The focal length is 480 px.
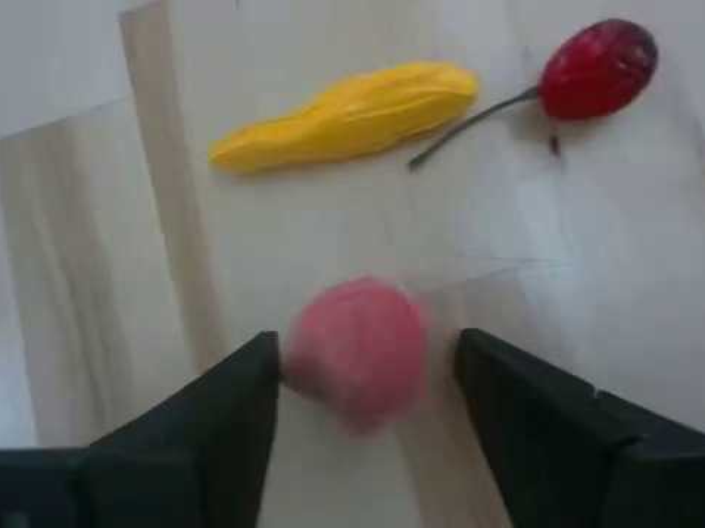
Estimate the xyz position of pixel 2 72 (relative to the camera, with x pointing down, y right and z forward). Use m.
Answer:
(-0.053, -0.097, 0.126)

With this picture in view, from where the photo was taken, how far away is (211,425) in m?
0.062

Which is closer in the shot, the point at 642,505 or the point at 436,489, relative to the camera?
the point at 642,505

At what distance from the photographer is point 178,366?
0.111 metres

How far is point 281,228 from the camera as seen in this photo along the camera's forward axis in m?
0.115

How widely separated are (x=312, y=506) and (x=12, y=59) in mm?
142

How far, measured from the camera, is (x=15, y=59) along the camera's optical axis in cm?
12.6

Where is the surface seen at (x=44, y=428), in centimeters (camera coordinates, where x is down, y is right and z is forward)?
(4.0, -7.5, 11.1)

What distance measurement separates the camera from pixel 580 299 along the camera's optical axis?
0.109 metres

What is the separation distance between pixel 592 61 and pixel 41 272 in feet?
0.449

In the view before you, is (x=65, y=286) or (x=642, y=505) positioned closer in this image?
(x=642, y=505)

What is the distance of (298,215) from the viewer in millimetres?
115

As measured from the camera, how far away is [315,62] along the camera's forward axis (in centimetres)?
12.1

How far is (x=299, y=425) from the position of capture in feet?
0.354

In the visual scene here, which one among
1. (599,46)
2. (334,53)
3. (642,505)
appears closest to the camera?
(642,505)

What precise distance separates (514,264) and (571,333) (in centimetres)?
2.0

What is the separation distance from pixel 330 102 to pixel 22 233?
8.7cm

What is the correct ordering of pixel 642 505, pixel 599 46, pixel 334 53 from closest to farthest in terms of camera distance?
pixel 642 505, pixel 599 46, pixel 334 53

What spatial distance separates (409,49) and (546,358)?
3.18 inches

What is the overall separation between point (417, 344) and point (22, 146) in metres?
0.115

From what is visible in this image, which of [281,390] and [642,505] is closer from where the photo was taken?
[642,505]

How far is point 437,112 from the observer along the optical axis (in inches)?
4.23

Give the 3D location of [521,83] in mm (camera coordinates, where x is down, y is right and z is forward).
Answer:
(-44, 41, 117)
